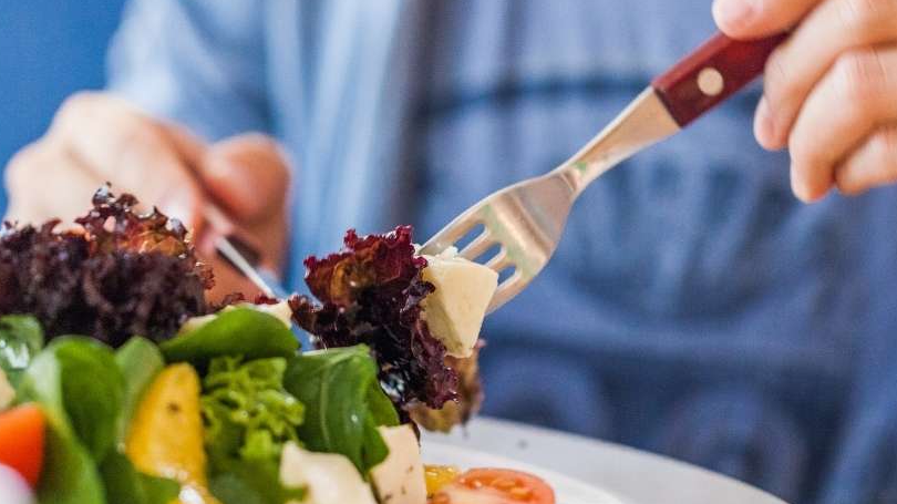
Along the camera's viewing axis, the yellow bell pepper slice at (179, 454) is 60.8 cm out.
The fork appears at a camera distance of 81.2 cm.
